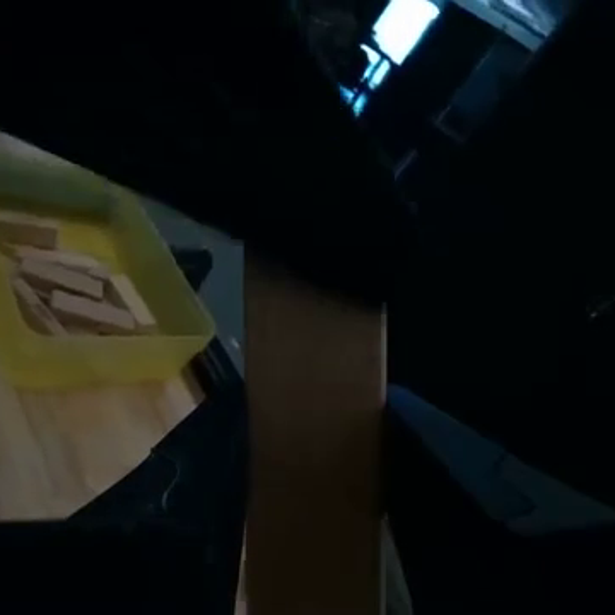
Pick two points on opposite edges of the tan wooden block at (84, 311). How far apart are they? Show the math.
True span ~ 7.6 cm
Opposite edges: (51, 302), (133, 326)
Span in the image = sqrt((133 - 51)**2 + (326 - 302)**2) = 85 px
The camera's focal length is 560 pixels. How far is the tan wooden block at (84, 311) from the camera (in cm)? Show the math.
Distance from the camera = focal length * true span / span in the image = 560 * 7.6 / 85 = 50.1 cm
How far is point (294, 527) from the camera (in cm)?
9.5
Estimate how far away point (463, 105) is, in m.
4.28
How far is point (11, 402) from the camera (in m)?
0.42
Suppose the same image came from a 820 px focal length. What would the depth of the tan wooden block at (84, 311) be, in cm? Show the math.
Distance from the camera = focal length * true span / span in the image = 820 * 7.6 / 85 = 73.3 cm
